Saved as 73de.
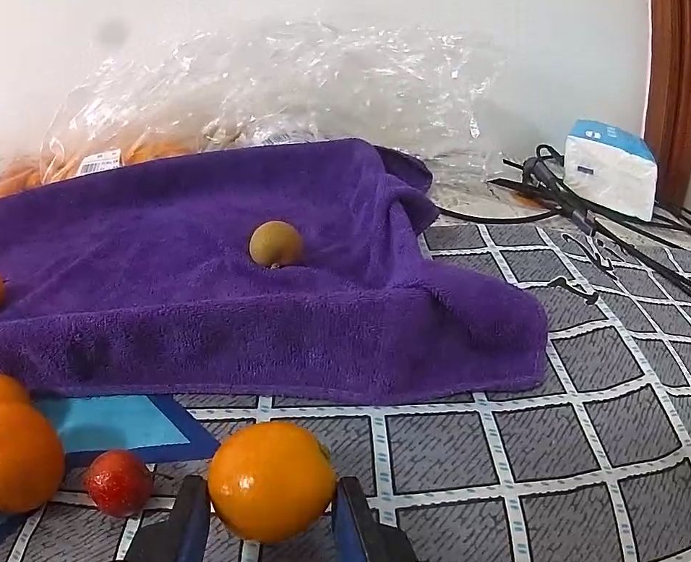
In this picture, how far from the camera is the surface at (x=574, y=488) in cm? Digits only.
13.0

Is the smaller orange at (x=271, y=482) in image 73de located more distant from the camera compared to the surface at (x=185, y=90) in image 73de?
nope

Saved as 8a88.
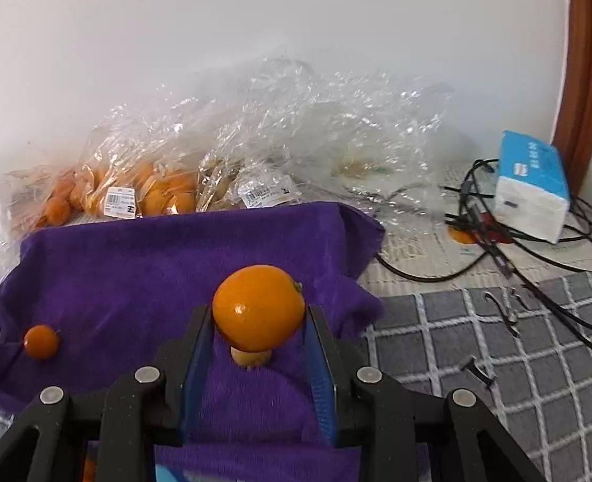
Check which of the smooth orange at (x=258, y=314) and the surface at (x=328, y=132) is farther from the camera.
surface at (x=328, y=132)

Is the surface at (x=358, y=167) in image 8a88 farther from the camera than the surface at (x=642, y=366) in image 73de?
yep

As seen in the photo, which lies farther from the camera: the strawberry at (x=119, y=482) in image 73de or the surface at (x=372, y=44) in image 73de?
surface at (x=372, y=44) in image 73de

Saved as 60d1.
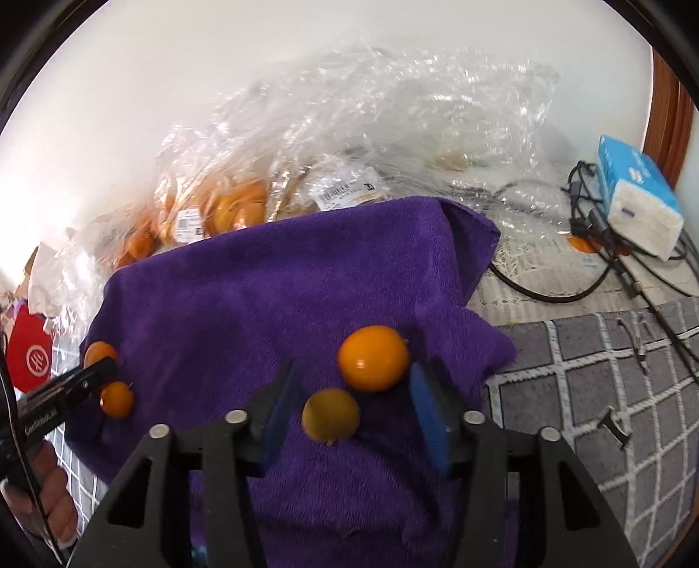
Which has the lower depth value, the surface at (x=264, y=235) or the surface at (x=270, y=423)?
surface at (x=270, y=423)

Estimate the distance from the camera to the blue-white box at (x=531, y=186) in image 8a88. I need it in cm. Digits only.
25.6

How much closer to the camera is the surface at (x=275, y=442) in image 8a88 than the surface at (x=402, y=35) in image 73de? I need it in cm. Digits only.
18.7

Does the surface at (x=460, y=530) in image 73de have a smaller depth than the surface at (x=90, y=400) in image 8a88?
nope

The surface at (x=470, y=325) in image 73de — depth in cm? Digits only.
16.6

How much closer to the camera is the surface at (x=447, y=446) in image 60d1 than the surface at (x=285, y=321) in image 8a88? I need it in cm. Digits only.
4.2

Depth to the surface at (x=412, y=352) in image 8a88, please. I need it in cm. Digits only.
21.2

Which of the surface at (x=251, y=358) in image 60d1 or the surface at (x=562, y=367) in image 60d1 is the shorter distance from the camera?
surface at (x=562, y=367) in image 60d1

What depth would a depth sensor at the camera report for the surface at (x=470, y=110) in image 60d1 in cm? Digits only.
16.4

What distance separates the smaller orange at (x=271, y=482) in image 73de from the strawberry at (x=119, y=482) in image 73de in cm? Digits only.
5.8

